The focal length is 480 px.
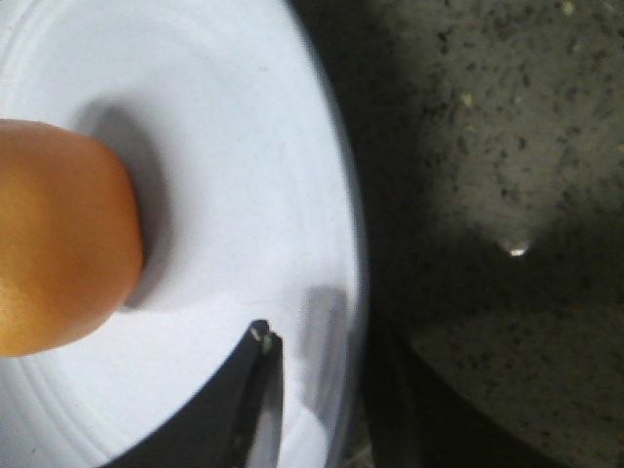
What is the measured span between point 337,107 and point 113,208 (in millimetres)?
72

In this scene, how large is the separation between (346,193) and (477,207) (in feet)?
0.101

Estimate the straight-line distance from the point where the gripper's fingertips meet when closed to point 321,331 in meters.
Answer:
0.013

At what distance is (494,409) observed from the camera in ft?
0.378

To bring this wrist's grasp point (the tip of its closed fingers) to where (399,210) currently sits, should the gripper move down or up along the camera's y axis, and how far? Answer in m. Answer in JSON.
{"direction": "up", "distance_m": 0.035}

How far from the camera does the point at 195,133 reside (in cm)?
14.8

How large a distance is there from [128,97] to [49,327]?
0.252 feet

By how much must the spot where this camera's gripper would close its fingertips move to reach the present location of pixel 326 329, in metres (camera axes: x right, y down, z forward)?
(0.002, -0.004, 0.012)

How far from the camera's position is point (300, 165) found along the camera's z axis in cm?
12.7

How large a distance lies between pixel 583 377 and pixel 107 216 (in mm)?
127

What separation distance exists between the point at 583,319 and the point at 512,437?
4.8cm

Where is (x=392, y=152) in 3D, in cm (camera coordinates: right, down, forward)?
(2.1, -1.8, 12.2)

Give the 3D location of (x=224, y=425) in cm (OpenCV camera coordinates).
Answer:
(-1.2, 3.0, 7.1)

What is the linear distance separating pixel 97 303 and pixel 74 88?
84 millimetres

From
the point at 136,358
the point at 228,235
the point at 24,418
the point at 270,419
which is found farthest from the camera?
the point at 24,418

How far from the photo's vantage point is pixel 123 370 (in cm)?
18.1

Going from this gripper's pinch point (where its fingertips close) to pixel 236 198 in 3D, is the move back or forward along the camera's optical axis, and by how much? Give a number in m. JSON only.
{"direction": "forward", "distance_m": 0.027}

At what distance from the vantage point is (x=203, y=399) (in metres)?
0.079

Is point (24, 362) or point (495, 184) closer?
point (495, 184)

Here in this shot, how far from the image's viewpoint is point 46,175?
128 mm

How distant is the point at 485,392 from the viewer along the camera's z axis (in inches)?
4.57

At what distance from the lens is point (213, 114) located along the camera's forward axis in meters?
0.143

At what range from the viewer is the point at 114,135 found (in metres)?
0.166

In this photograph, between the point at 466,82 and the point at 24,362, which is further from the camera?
the point at 24,362

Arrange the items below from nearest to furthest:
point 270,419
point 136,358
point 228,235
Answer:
point 270,419 < point 228,235 < point 136,358

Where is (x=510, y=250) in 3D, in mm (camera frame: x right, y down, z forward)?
(46, 6, 110)
